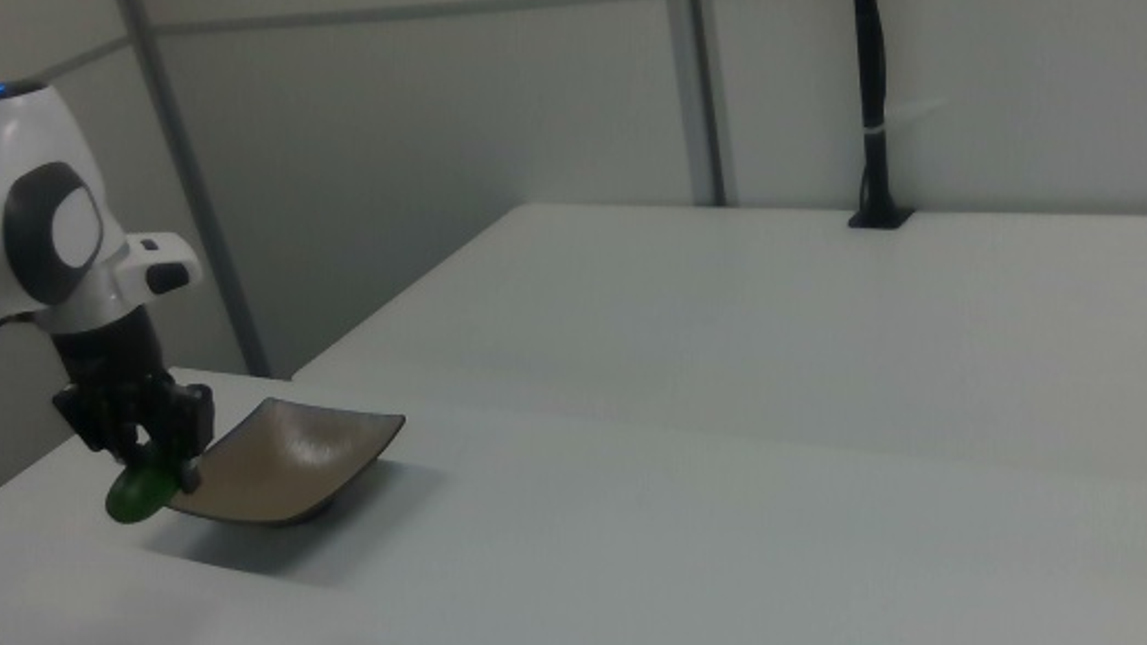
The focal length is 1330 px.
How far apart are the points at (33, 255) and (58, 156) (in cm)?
9.8
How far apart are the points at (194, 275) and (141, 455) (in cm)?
19.2
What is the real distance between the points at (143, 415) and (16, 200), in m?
0.245
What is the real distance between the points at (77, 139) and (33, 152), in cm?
5.4
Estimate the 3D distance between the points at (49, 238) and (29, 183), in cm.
4.2
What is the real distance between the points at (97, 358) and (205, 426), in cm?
11.0
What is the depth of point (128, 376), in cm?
105.6
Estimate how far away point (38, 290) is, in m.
0.898
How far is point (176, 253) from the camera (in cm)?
104.4
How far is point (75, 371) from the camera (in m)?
1.052
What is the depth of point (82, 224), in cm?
93.0
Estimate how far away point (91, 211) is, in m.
0.947
